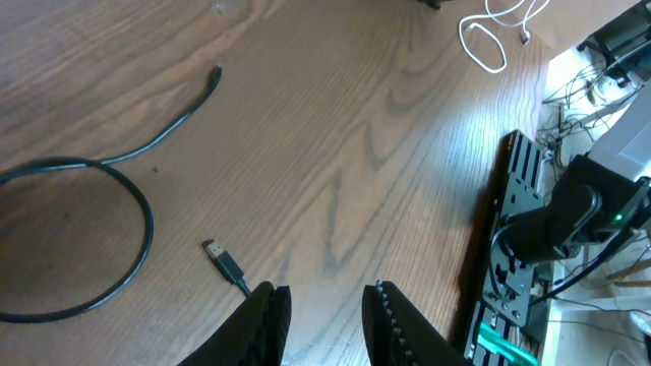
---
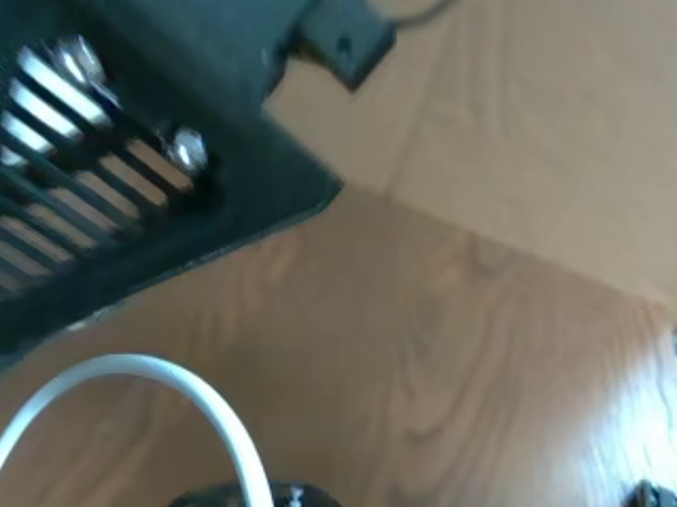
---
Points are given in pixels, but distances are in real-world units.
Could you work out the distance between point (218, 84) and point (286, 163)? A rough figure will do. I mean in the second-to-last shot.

4 inches

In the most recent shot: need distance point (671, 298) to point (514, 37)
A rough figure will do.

16 inches

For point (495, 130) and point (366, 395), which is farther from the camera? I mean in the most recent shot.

Point (495, 130)

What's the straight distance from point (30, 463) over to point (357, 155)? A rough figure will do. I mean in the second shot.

24 inches

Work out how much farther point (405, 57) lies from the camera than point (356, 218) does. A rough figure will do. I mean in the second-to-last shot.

5 inches

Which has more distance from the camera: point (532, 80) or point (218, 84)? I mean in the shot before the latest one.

Point (532, 80)

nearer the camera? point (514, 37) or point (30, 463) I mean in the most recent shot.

Point (30, 463)

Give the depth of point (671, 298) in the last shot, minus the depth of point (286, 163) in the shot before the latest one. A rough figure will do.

23 inches

